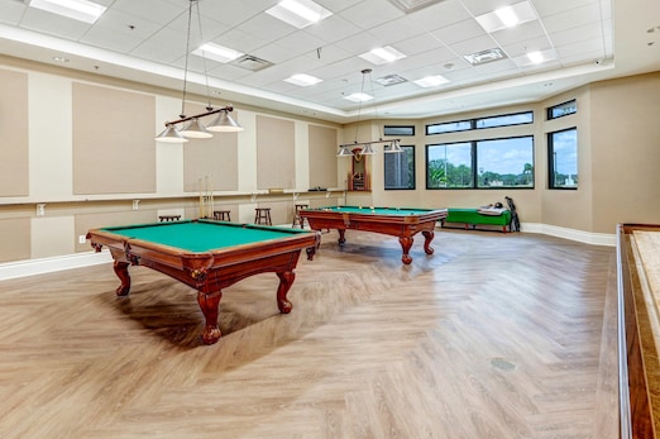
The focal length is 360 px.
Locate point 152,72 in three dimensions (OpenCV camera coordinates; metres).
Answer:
(-2.90, -2.41, 5.92)

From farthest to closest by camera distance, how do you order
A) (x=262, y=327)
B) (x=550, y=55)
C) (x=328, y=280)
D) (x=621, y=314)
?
(x=550, y=55), (x=328, y=280), (x=262, y=327), (x=621, y=314)

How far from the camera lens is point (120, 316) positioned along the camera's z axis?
3569 millimetres

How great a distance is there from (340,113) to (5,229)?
7.04 m

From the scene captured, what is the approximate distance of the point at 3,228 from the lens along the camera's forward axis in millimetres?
5238

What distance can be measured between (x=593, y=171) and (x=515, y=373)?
5.91 metres

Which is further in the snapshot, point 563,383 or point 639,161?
point 639,161

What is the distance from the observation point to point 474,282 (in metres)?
4.39

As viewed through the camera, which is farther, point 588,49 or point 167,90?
point 167,90

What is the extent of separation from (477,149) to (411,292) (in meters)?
6.68

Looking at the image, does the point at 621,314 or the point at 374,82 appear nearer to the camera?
the point at 621,314

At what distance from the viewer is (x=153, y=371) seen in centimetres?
256

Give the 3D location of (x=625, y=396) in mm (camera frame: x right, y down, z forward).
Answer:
(537, 320, 643)

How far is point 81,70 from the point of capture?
18.8 ft

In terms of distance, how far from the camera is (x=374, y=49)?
17.8ft

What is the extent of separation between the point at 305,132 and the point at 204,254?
743cm

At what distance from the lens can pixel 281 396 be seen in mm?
2216

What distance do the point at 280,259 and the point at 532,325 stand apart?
2294 millimetres

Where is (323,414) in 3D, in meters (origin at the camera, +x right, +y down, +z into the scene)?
(-0.03, 1.08, 2.03)

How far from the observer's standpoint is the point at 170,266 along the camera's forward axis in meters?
3.01

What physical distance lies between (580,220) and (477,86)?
3403 mm

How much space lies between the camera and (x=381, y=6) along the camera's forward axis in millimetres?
4109

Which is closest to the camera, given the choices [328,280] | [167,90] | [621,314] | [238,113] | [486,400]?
[621,314]
